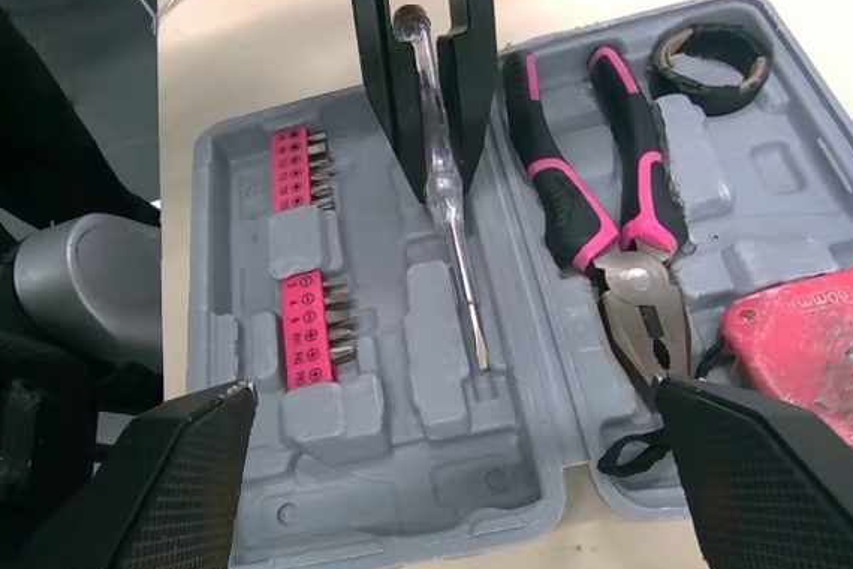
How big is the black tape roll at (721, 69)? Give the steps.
Real size ≈ 4.2 cm
Edges: (656, 48), (762, 83)
Size in pixels = √((762 − 656)² + (83 − 48)²) = 112 px
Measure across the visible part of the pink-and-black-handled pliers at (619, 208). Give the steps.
Real size ≈ 4.6 cm
Edges: (545, 231), (669, 193)
Size in pixels = √((669 − 545)² + (231 − 193)²) = 130 px
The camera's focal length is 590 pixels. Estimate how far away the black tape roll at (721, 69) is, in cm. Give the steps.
Depth = focal length × real size / size in pixels = 590 × 4.2 / 112 = 22.1 cm
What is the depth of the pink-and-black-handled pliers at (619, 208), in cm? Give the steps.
Depth = focal length × real size / size in pixels = 590 × 4.6 / 130 = 20.9 cm
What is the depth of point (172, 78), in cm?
31.3
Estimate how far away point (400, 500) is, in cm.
19.4
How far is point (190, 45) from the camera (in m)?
0.326
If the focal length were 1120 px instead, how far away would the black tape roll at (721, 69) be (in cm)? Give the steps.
Depth = focal length × real size / size in pixels = 1120 × 4.2 / 112 = 42.0 cm
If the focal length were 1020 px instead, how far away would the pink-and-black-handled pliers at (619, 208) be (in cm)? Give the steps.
Depth = focal length × real size / size in pixels = 1020 × 4.6 / 130 = 36.1 cm
